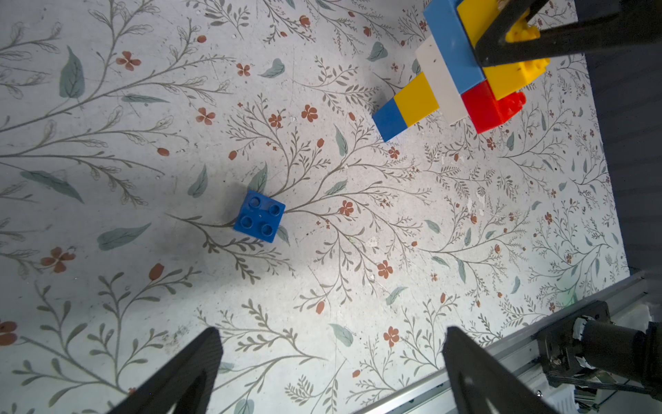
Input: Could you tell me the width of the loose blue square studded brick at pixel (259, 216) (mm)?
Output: 32 millimeters
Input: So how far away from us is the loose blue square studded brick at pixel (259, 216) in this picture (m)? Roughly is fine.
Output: 0.18 meters
